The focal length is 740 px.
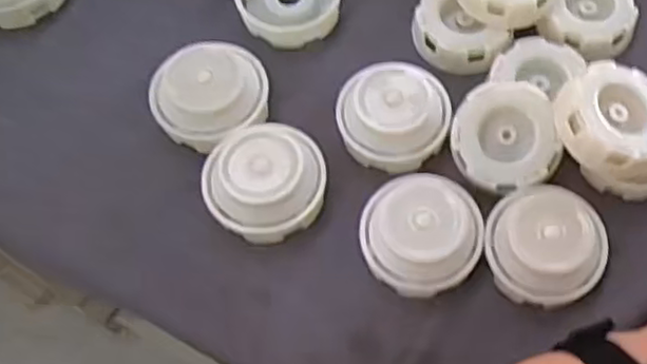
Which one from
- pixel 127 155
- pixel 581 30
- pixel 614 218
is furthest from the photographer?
pixel 127 155

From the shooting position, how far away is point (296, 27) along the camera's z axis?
50.1 cm

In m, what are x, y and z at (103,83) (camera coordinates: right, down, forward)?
(-0.144, -0.066, 0.526)

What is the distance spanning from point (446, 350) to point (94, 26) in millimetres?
333

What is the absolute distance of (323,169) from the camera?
1.423 ft

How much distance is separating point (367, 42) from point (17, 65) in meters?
0.236

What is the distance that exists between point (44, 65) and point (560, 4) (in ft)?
1.141

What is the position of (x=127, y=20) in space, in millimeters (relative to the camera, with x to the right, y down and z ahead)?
(-133, -112, 539)

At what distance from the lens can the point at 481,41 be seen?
1.525 ft

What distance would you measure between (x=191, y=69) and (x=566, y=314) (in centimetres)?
25.9

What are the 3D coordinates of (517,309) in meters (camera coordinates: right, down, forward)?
(0.109, 0.072, 0.403)

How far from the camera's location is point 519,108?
41.4 centimetres

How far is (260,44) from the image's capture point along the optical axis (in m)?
0.503

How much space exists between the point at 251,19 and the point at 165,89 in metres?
0.084

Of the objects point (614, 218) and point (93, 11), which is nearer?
point (614, 218)

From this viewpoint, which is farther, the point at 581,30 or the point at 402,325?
the point at 581,30

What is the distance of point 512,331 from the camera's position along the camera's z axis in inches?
15.79

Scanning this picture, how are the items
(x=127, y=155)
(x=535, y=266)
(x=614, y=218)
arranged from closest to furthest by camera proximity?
(x=535, y=266) → (x=614, y=218) → (x=127, y=155)

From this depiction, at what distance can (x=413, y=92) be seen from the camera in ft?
1.422

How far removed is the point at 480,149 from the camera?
417 mm

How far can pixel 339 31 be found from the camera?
503 mm

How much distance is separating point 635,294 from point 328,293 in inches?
6.79

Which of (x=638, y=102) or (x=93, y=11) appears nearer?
(x=638, y=102)
